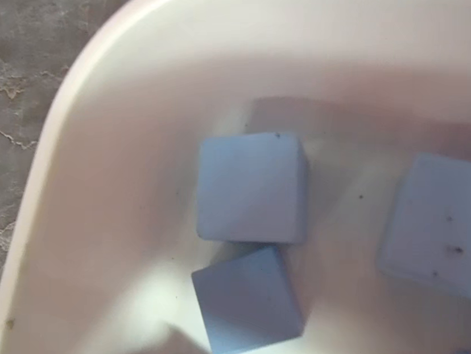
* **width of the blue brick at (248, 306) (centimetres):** 3.1
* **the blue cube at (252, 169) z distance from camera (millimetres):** 113
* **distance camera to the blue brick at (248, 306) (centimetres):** 12.6
